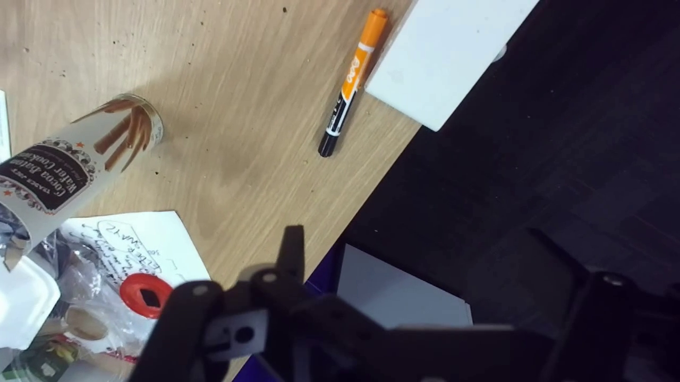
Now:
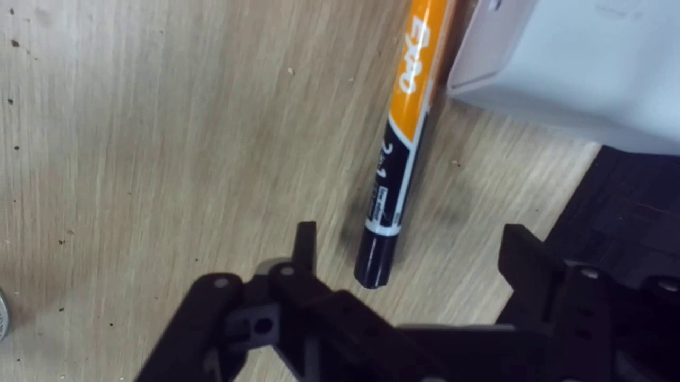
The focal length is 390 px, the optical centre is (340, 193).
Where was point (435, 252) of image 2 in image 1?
[354, 148]
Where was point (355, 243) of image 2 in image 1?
[321, 134]
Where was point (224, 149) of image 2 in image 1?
[276, 84]
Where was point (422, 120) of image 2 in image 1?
[353, 93]
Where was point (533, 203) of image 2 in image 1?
[396, 137]
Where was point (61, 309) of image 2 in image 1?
[187, 137]
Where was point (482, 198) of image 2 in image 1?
[376, 130]
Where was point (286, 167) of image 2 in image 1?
[299, 98]
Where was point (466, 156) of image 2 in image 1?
[372, 111]
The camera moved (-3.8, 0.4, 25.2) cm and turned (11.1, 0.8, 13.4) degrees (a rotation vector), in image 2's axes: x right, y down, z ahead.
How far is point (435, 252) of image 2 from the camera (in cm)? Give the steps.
Match in image 1: (354, 148)
Lens distortion: small
With the camera's turn undone = (354, 148) rotated by (-11.1, -0.8, -13.4) degrees = (347, 222)
Parallax in x = 347 − 435 = -88 px
Pixels from centre = 347 − 340 = 7 px
Depth = (focal length × move right − pixels from centre × move ahead) / parallax = (390 × (-3.8) − 7 × 25.2) / (-88) = (-1482 − 176.4) / (-88) = -1658.4 / (-88) = 18.8 cm
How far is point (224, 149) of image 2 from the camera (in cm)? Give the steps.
Match in image 1: (276, 84)
Lens distortion: small
With the camera's turn undone = (276, 84) rotated by (-11.1, -0.8, -13.4) degrees = (258, 179)
Parallax in x = 258 − 224 = 34 px
Pixels from centre = 258 − 340 = -82 px
Depth = (focal length × move right − pixels from centre × move ahead) / parallax = (390 × (-3.8) − (-82) × 25.2) / 34 = (-1482 − (-2066.4)) / 34 = 584.4 / 34 = 17.2 cm
